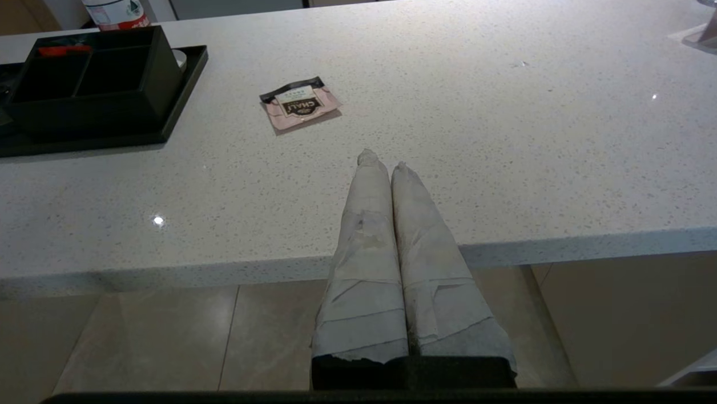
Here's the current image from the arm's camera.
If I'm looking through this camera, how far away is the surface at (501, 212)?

35.0 centimeters

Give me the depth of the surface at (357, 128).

45.1 centimeters

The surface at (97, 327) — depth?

128.5 centimeters

